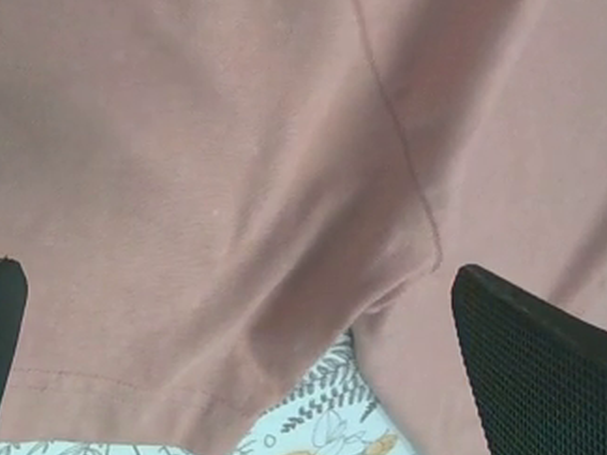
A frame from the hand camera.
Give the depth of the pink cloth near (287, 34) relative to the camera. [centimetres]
18.9 centimeters
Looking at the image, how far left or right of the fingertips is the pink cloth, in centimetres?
right: 1.4 centimeters
